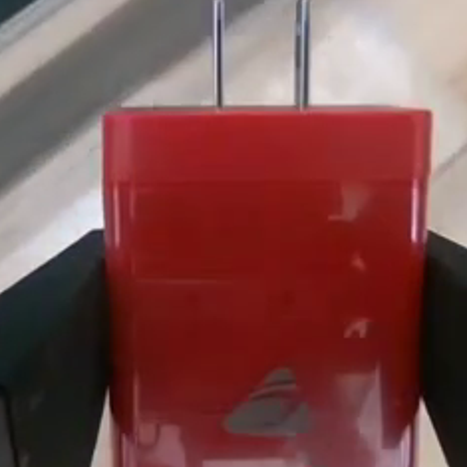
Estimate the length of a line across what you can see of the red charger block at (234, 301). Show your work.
True span: about 4.3 cm
Edges: (112, 301), (420, 301)
Span in the image = 420 - 112 = 308 px
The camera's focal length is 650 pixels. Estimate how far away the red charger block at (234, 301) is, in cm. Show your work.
Depth = focal length * true span / span in the image = 650 * 4.3 / 308 = 9.1 cm
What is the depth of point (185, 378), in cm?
9.0
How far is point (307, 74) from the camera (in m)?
0.241
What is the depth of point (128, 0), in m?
0.238
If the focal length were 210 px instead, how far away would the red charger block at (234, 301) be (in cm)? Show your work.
Depth = focal length * true span / span in the image = 210 * 4.3 / 308 = 2.9 cm
